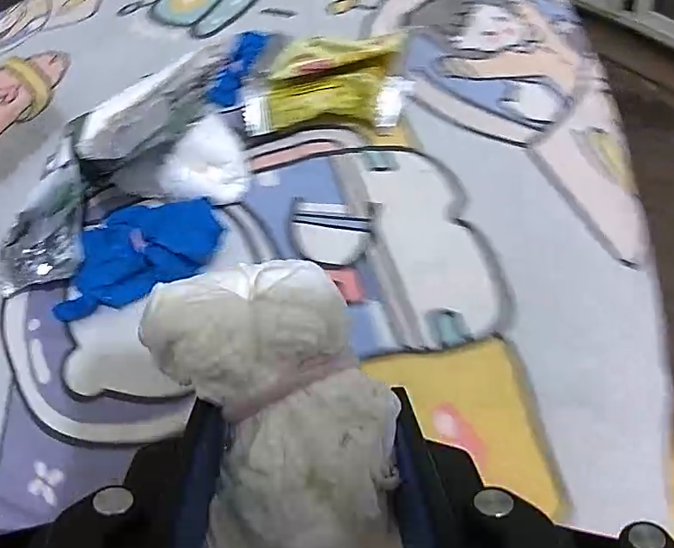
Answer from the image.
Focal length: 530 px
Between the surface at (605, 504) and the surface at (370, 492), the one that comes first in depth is the surface at (370, 492).
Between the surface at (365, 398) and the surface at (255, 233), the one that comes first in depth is the surface at (365, 398).
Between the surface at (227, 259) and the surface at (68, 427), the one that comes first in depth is the surface at (68, 427).
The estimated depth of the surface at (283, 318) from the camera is 0.107 m.
